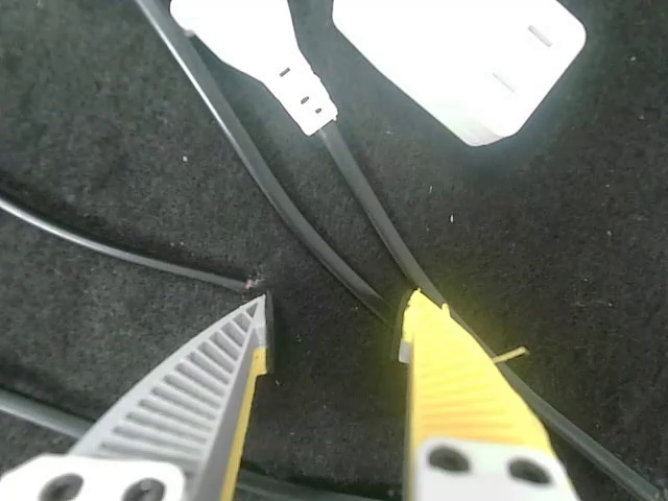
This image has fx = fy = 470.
Which of these is closer to the viewer: the white outlet socket @ (459, 51) or the spot at (578, 76)?

white outlet socket @ (459, 51)

How far into the scene is the spot at (80, 192), counting from the camera? In m, please. Digits only.

0.111

What is the depth value of the spot at (376, 63)? In m, please. Digits only.

0.107

Kindly provide the distance between the spot at (217, 299) and the white outlet socket @ (459, 51). In m, please. Digits only.

0.078

Along the viewing direction, how far away is the spot at (171, 258)? In m, please. Digits only.

0.115

What's the depth to the spot at (103, 170)? In m, please. Digits only.

0.110

